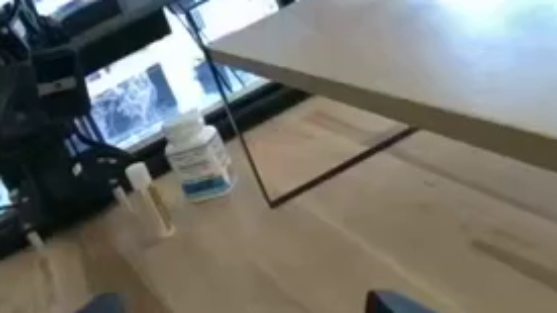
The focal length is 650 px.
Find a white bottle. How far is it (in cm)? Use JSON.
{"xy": [196, 150], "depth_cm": 61.4}
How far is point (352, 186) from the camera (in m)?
0.532
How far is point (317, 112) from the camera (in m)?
0.716
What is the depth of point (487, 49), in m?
0.253
